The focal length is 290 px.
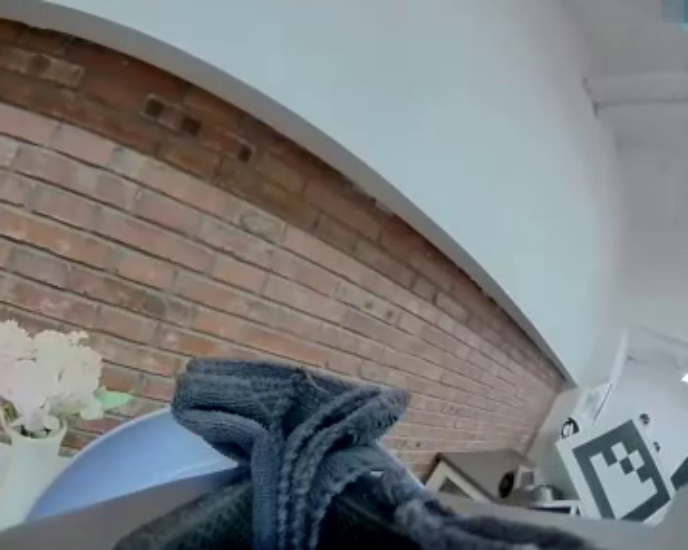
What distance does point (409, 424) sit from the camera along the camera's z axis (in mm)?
1040

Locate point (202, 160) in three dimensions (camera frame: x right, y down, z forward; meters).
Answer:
(-0.269, -0.238, 0.522)

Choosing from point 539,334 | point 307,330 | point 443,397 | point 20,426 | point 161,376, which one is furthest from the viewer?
point 539,334

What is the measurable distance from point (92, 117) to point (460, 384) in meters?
1.47

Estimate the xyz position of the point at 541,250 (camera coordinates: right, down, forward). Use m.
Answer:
(0.767, -0.116, 1.076)

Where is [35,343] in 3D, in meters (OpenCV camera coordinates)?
(-0.275, 0.051, 0.165)

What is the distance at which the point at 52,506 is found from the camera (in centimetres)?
7.1

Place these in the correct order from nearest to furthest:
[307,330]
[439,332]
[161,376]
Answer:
[161,376]
[307,330]
[439,332]

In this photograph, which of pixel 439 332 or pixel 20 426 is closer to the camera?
pixel 20 426

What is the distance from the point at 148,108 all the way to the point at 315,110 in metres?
0.31

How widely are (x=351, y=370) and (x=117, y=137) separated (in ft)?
2.64

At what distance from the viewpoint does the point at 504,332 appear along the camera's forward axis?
4.425ft

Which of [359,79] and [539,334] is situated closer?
[359,79]

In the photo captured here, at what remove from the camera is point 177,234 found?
0.51 m

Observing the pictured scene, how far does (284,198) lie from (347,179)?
0.18 m

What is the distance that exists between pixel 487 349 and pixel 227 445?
4.617 ft

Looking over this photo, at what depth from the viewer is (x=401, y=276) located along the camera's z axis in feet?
2.87

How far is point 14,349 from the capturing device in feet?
0.45

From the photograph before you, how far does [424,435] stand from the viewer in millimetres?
1126

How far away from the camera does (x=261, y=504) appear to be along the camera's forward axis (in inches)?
2.75

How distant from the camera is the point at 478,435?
147.0cm

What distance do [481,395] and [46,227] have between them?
5.678 feet

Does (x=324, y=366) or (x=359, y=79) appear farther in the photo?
(x=324, y=366)
